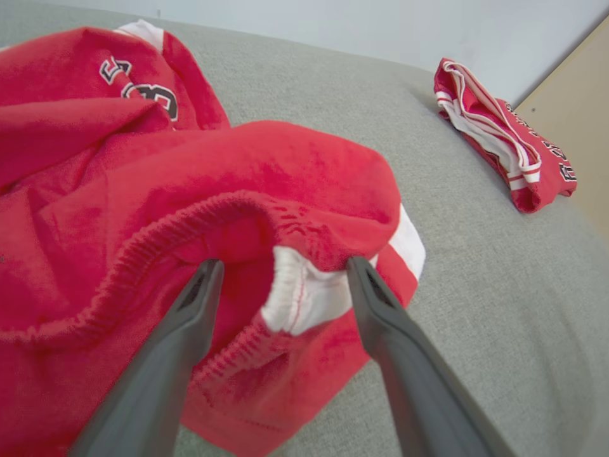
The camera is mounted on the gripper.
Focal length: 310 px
deeper object, the spot at pixel <228, 32> vs the spot at pixel <382, 337> = the spot at pixel <228, 32>
deeper object, the spot at pixel <349, 106> vs the spot at pixel <391, 84> = the spot at pixel <391, 84>
deeper object, the spot at pixel <188, 307> vs the spot at pixel <462, 344> = the spot at pixel <462, 344>
the spot at pixel <591, 140> depth from viewpoint = 96.4 cm
